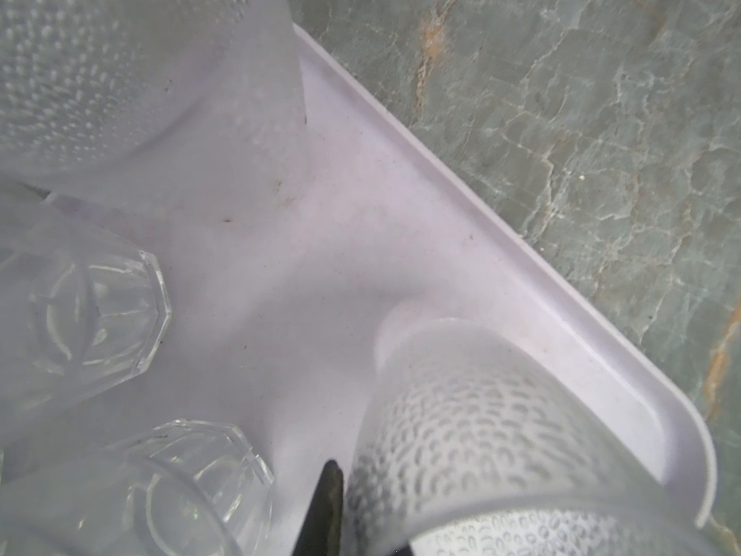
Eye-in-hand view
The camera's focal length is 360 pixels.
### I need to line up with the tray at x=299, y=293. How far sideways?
From here, 2.2 cm left.

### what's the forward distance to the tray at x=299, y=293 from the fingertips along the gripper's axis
I'd say 7.5 cm.

